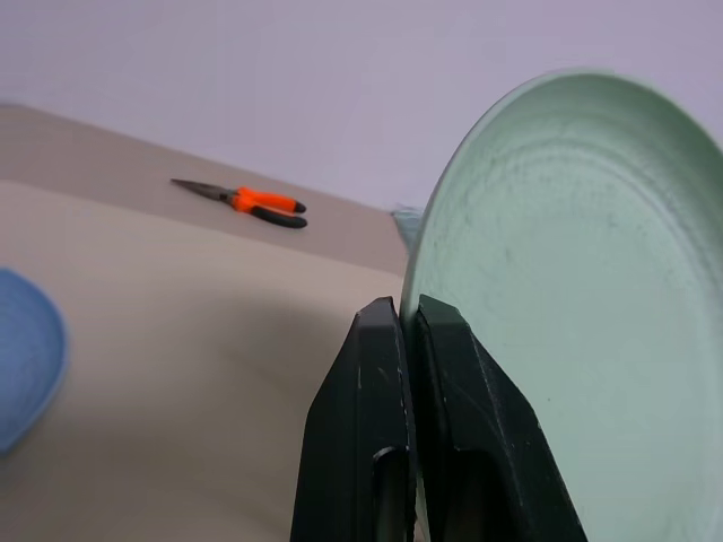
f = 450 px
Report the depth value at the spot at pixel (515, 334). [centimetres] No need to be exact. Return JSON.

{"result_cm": 13}

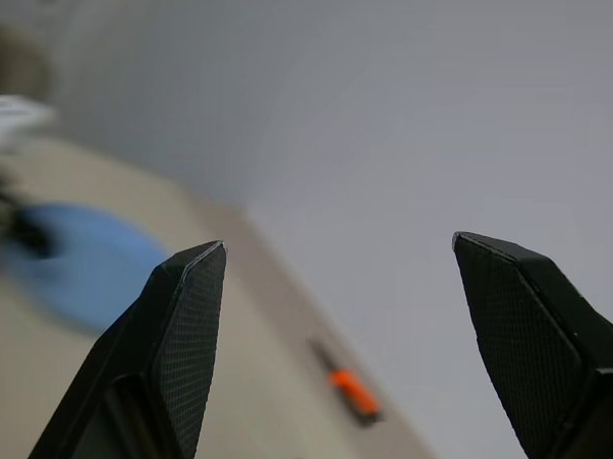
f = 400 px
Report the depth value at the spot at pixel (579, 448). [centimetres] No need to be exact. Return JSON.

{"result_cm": 6}

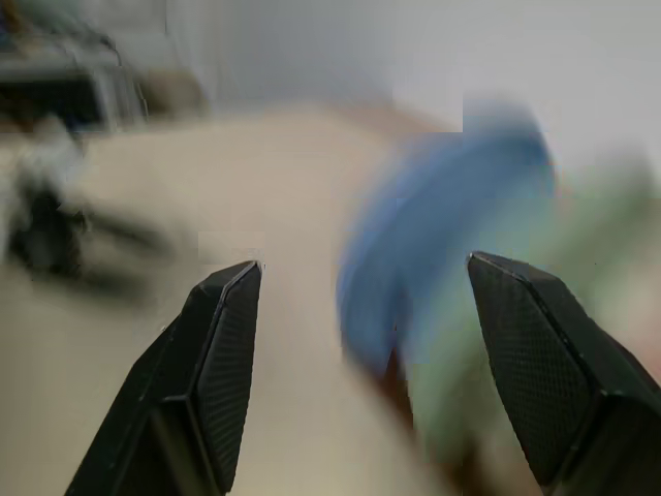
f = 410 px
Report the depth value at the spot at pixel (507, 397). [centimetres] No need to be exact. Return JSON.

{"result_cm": 8}

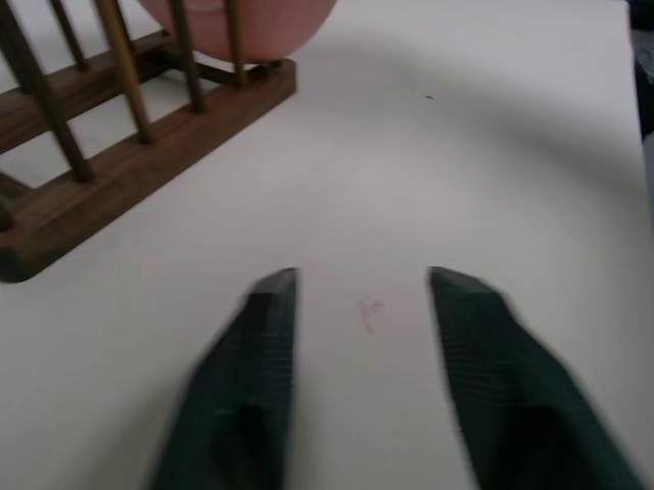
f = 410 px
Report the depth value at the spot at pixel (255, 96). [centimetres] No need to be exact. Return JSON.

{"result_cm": 26}

